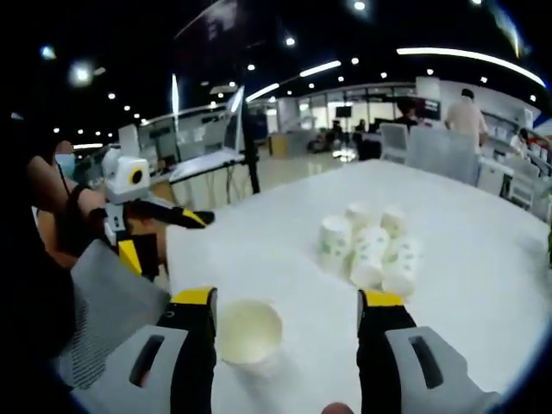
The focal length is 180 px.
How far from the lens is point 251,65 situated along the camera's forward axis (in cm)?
339.4

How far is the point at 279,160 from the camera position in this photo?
5.07 m

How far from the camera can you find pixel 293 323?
0.22 metres

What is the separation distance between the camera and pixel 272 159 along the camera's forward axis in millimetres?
5233

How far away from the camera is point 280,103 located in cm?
529.4

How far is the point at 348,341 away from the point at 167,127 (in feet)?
20.92

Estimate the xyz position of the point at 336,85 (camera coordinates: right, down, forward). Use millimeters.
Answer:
(1648, -3955, 4697)

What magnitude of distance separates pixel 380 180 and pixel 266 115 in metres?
5.66

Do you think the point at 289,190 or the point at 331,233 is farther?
the point at 289,190

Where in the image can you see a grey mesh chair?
(103, 319)

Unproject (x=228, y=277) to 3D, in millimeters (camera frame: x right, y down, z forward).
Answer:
(-105, 125, 312)

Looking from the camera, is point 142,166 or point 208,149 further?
point 208,149

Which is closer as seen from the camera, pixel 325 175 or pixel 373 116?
pixel 325 175

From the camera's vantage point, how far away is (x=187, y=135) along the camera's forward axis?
4917mm

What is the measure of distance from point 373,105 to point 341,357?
5934 millimetres

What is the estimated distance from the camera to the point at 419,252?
225 mm

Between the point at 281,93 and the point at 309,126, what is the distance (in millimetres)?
1492

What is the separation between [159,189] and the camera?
147.0 cm

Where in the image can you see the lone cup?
(248, 333)
